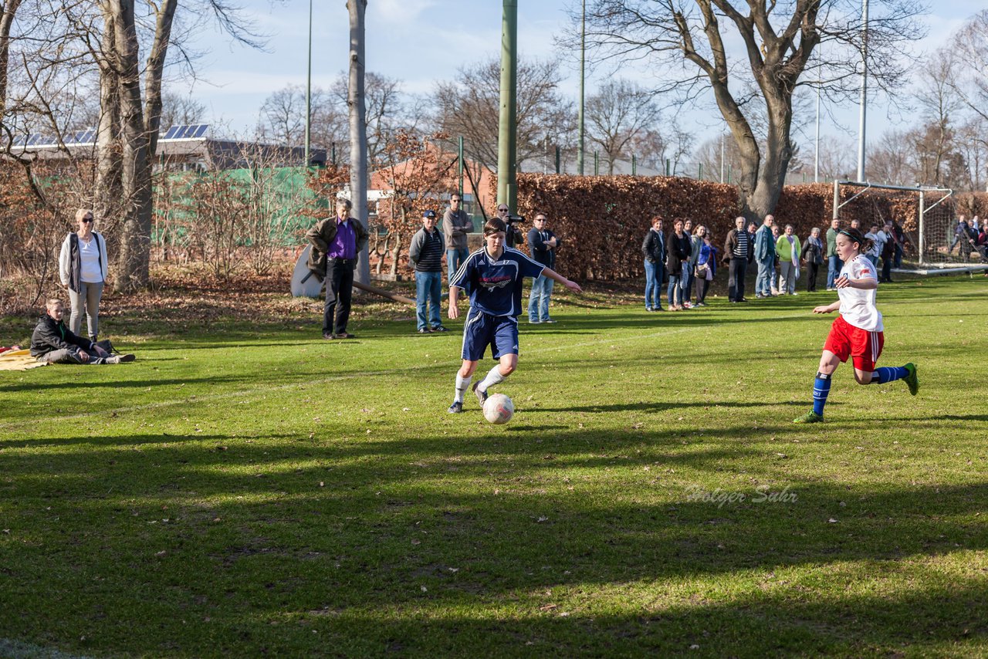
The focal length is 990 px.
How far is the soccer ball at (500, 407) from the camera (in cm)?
817.2
